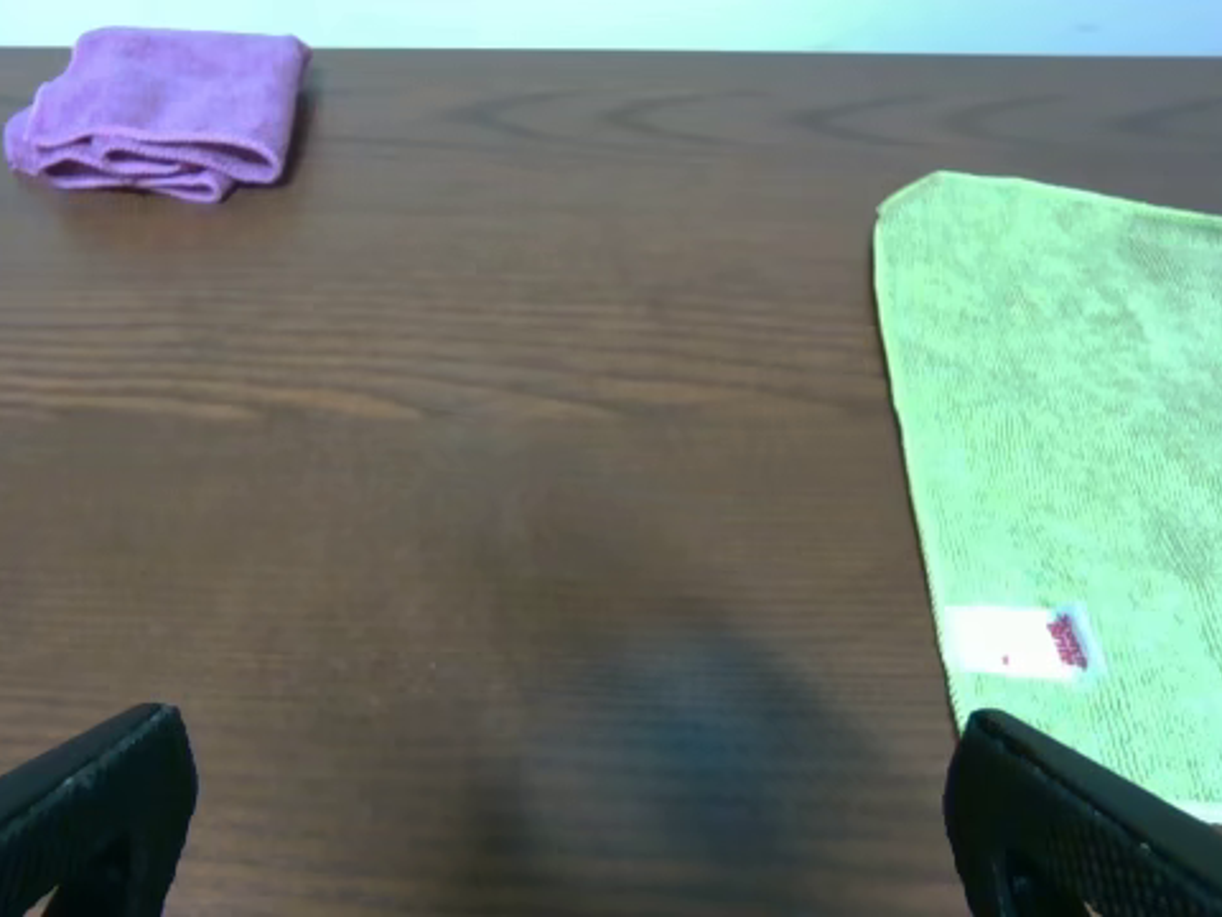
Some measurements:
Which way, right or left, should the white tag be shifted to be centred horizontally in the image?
left
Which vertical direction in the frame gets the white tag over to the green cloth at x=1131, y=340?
up
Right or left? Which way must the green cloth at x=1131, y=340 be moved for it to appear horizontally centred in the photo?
left
